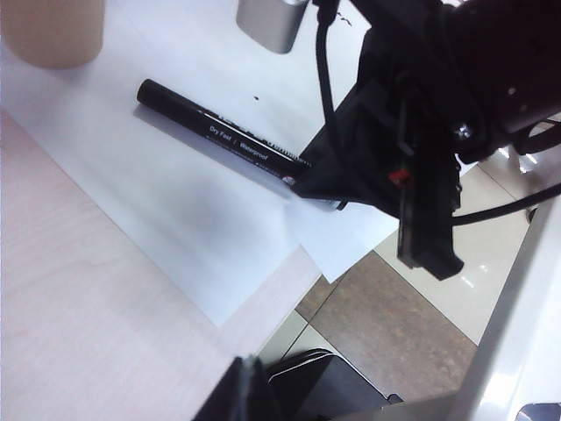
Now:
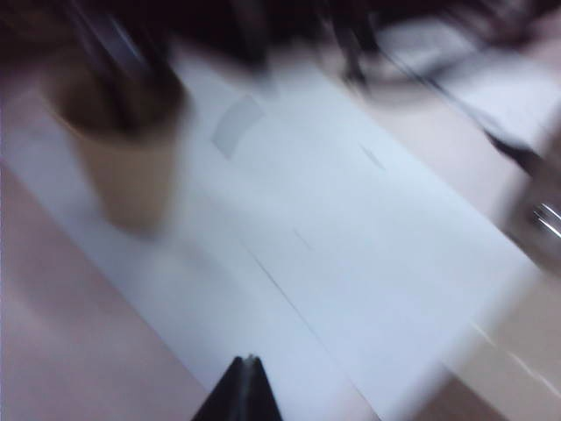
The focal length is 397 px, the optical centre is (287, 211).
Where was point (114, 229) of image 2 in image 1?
[31, 71]
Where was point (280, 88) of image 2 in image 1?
out of view
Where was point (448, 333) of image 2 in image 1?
hidden
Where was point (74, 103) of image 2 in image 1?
out of view
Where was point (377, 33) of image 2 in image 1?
moved
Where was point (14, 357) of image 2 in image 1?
out of view
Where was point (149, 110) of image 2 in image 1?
out of view
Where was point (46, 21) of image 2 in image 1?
out of view
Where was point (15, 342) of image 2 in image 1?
out of view
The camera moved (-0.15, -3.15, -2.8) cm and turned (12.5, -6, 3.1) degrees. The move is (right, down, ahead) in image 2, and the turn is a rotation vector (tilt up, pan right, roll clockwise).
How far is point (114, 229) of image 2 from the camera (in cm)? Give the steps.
Match in image 1: (31, 71)
Lens distortion: small
Without the rotation = (31, 71) rotated by (-12.5, 6, -3.1) degrees = (92, 179)
Disparity in y = 179 - 229 = -50 px
Pixels from centre = 179 - 211 = -32 px
Depth = (focal length * move down - pixels from centre * move ahead) / disparity = (397 * (-3.15) - (-32) * (-2.8)) / (-50) = (-1250.55 - 89.6) / (-50) = -1340.15 / (-50) = 26.8 cm
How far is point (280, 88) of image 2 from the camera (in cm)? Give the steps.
Match in image 1: out of view, so can't triangulate
Estimated depth ≈ 41.6 cm
